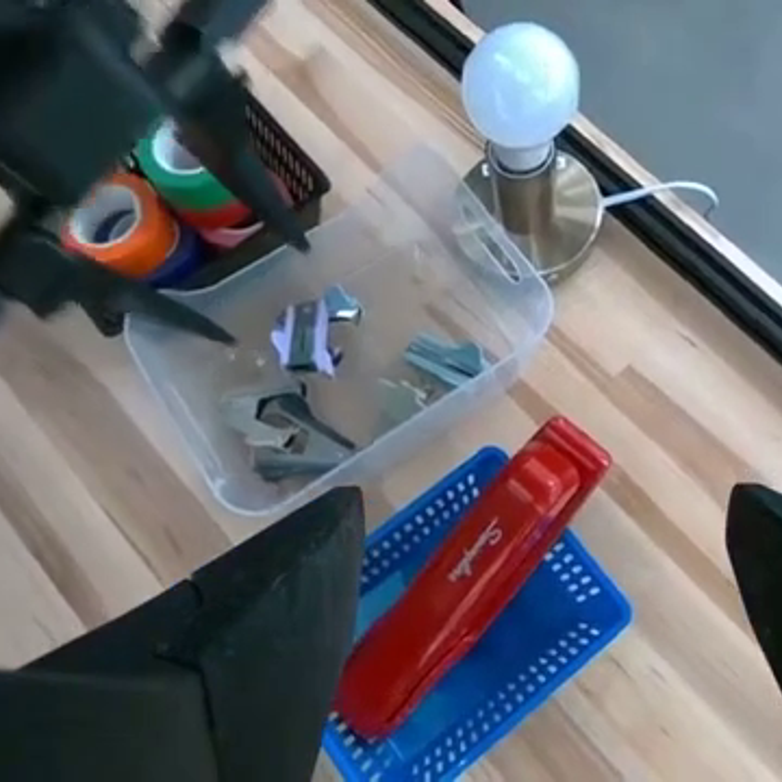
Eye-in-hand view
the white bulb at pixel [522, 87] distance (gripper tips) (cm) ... 27.9
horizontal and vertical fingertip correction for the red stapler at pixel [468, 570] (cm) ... left 2.2, down 12.6
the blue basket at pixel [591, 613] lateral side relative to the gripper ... right
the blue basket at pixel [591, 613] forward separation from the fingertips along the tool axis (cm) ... 20.3
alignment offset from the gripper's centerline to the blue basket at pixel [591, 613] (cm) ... right 3.9, down 17.9
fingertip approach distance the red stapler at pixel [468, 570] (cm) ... 16.4
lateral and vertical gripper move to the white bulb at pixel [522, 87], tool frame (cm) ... right 0.2, up 7.2
